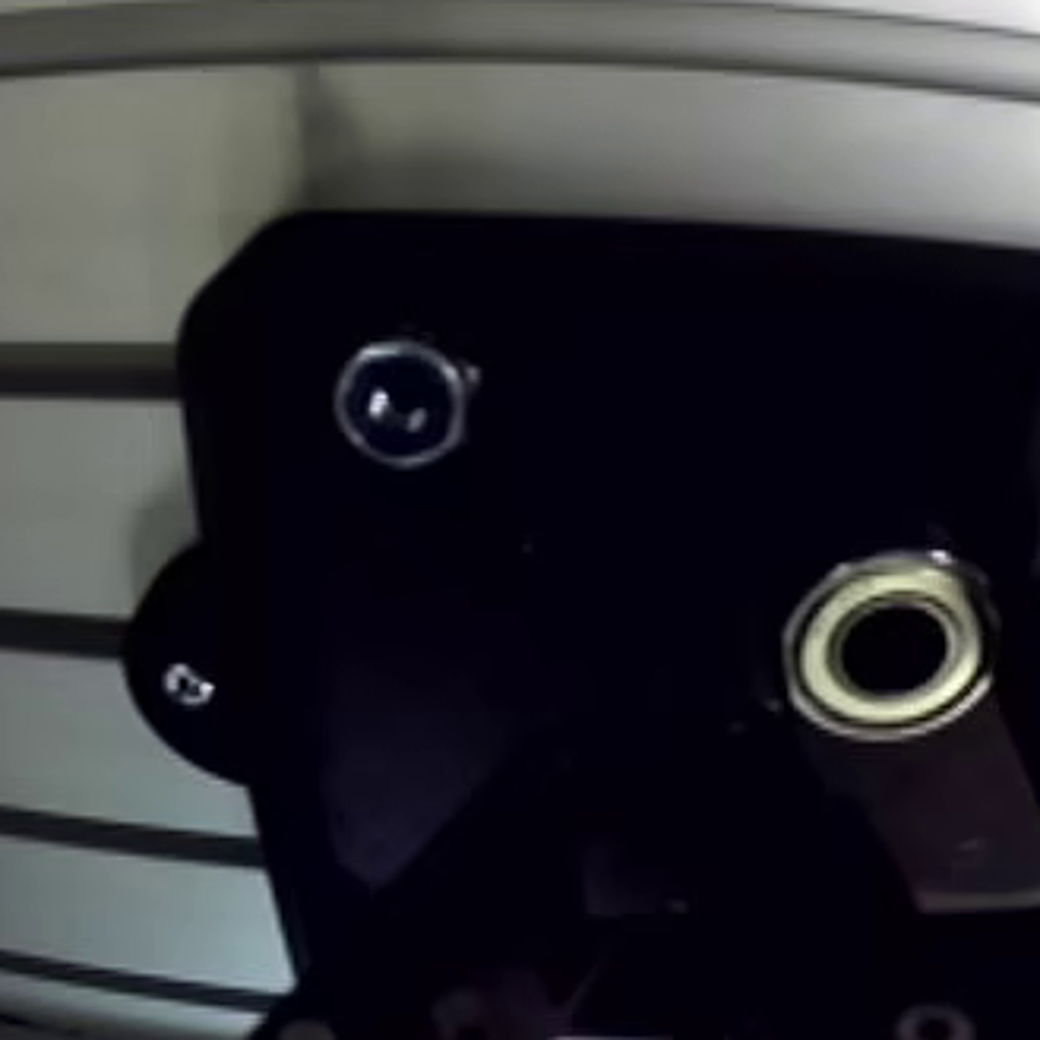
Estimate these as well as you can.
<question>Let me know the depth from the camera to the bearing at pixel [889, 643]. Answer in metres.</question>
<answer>0.177</answer>
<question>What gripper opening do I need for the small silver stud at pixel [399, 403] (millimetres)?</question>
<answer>17</answer>
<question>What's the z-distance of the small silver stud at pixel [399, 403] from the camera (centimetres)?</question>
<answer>15.4</answer>
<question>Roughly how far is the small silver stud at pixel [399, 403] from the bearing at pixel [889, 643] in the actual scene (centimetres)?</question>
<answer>7.9</answer>
